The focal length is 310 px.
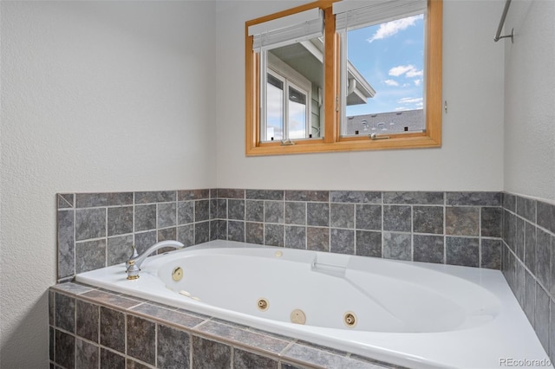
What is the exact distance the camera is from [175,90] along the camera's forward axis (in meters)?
2.06

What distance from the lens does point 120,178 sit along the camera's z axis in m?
1.73

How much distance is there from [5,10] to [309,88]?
5.30 ft

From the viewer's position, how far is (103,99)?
1639 millimetres

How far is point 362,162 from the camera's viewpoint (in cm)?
188

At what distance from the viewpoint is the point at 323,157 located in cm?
201

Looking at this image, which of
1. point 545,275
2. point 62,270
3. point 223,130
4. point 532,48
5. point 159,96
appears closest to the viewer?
point 545,275

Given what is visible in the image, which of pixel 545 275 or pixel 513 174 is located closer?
pixel 545 275

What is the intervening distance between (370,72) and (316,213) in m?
0.96

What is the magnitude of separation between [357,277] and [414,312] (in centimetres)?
32

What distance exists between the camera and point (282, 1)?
2137mm

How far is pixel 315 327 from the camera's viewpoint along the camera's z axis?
0.93 m

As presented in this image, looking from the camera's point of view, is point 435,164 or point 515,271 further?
point 435,164

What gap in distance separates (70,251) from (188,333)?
900 mm

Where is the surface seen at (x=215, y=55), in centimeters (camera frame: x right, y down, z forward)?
(-48, -100, 240)

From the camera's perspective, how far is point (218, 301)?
1.88 m

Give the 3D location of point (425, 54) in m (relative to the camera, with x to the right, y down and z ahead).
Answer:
(0.85, -0.75, 1.77)

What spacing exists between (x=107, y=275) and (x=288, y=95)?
1.64 meters

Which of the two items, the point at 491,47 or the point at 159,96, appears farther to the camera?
the point at 159,96

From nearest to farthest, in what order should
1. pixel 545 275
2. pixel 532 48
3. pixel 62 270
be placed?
pixel 545 275
pixel 532 48
pixel 62 270

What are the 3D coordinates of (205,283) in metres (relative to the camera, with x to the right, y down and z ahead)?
(-0.44, 0.61, 1.91)

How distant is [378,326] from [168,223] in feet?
4.54

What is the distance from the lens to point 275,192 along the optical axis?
2.16 m
